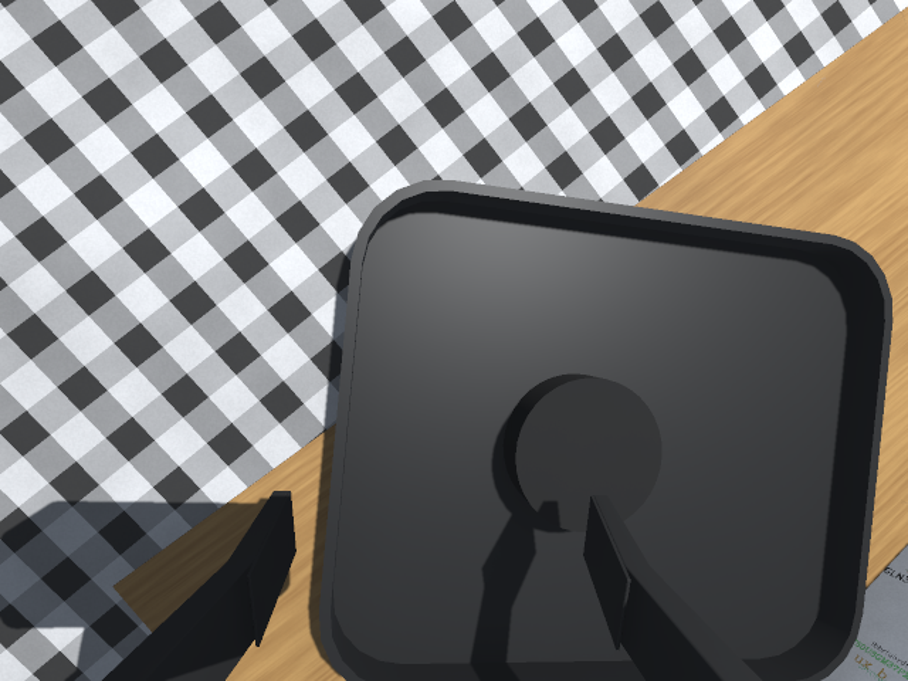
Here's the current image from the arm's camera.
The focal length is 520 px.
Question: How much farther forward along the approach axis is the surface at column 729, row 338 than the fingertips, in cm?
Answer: 6.1 cm

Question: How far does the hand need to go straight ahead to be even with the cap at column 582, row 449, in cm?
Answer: 2.5 cm

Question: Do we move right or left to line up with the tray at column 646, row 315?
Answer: right

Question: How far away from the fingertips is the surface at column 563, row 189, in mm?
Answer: 123 mm

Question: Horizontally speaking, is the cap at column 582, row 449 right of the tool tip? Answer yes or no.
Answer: yes

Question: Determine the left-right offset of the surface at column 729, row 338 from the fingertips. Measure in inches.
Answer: right by 4.3 in

